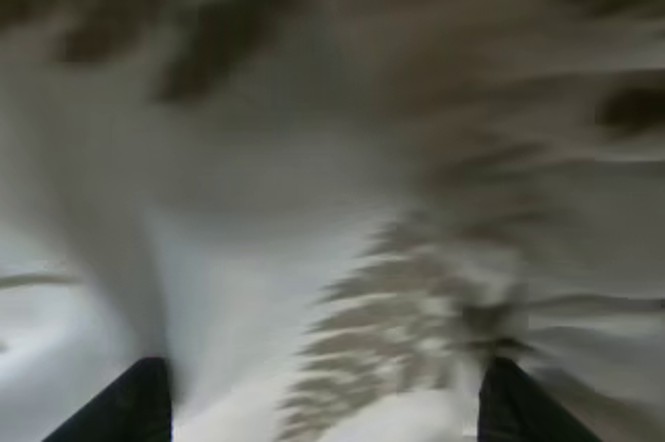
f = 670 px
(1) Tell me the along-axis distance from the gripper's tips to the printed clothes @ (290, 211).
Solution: 0.005 m.
